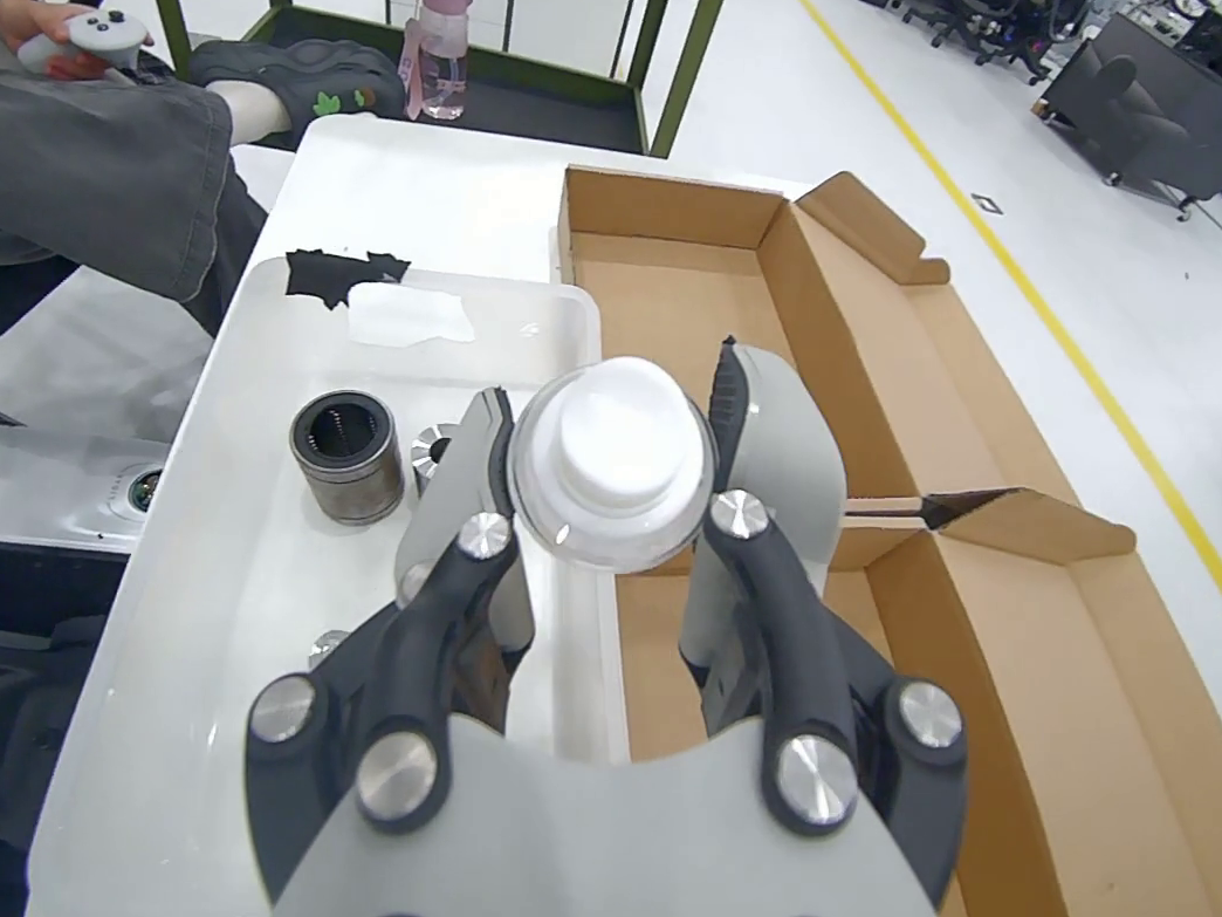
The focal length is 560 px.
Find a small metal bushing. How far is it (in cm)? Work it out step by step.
Position in the image: (341, 433)
Opposite edges: (334, 392), (358, 523)
Size in the image = √((358 - 334)² + (523 - 392)²) = 133 px
Physical size ≈ 7.8 cm
Depth = focal length · physical size / size in the image = 560 · 7.8 / 133 = 32.8 cm
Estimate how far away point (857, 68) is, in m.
2.817
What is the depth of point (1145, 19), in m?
2.751
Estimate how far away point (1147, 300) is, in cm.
218.7
